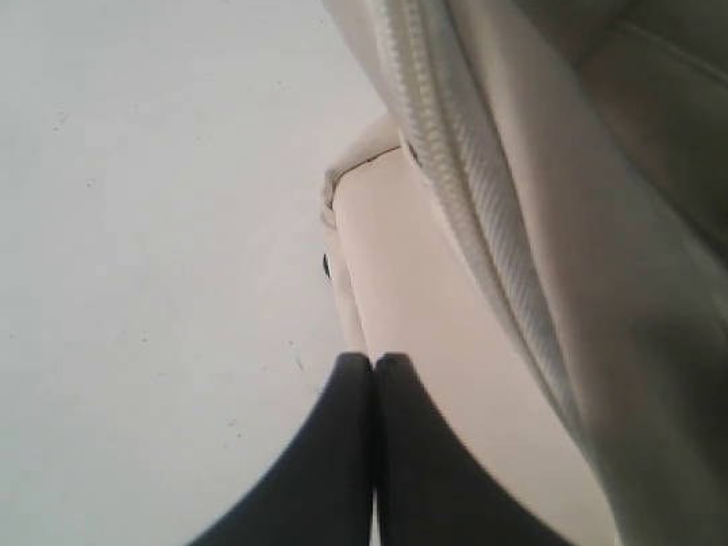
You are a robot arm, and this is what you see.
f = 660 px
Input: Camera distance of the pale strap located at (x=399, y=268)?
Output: approx. 281 millimetres
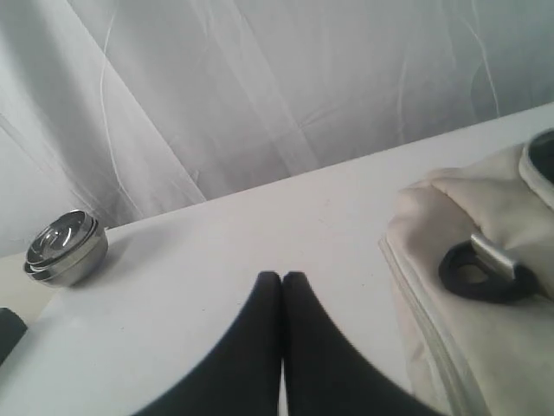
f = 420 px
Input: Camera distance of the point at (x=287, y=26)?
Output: approx. 670 millimetres
